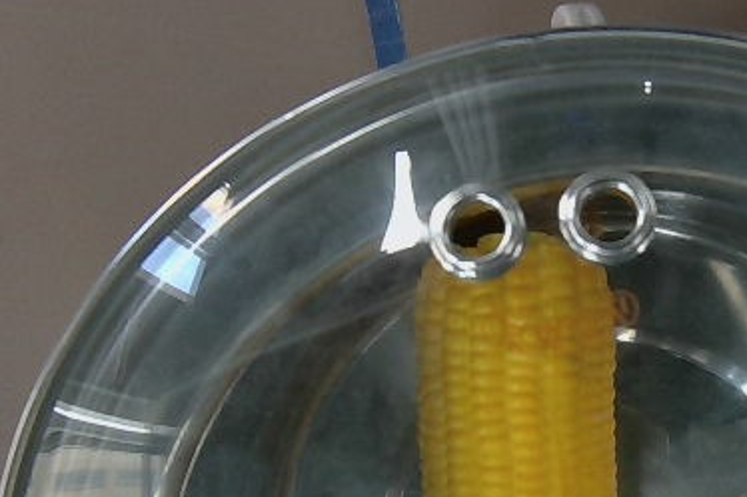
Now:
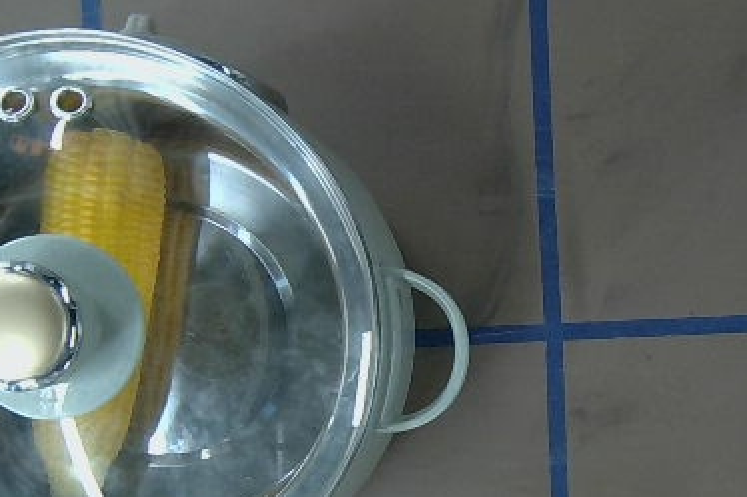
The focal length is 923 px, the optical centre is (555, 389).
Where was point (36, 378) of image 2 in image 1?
out of view
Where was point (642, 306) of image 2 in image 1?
out of view
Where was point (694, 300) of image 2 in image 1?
out of view
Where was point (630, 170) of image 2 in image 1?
out of view
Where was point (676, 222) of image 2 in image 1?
out of view
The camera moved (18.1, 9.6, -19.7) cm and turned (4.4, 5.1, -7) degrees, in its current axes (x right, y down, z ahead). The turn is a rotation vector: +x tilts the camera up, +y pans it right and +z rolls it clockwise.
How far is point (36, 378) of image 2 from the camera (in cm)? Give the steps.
In image 1: out of view, so can't triangulate
Depth by eye ~ 31.9 cm
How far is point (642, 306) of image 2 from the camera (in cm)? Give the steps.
In image 1: out of view, so can't triangulate
Depth by eye ~ 52.3 cm
